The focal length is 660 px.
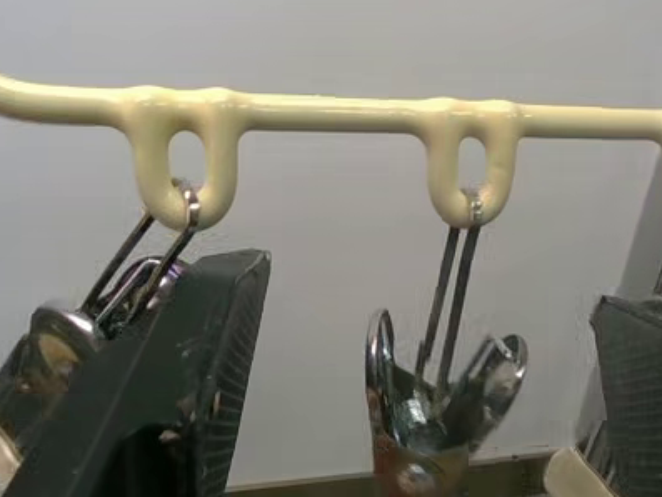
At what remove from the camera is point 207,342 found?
0.072m

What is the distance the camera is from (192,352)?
71 millimetres

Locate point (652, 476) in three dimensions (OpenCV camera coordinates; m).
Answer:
(0.042, 0.029, 0.080)

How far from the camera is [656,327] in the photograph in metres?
0.084

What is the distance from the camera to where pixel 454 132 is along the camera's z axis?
0.423 ft

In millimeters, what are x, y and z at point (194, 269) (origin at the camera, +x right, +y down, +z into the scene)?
(-18, 3, 91)

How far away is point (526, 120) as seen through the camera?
0.132 meters

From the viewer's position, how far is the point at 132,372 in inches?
2.76

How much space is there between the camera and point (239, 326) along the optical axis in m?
0.082

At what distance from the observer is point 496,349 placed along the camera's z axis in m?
0.126

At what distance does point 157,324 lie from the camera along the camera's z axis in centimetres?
7.6
